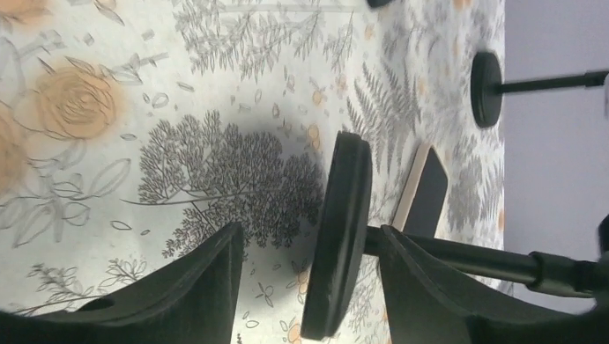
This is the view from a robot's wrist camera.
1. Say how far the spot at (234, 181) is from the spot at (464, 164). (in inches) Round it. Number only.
15
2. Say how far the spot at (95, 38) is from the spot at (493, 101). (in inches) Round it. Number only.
21
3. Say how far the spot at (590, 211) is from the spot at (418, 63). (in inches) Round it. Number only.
21
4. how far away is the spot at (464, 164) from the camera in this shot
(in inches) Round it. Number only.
20
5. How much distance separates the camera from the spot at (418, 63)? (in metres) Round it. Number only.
0.38
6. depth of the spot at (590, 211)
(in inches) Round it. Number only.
27
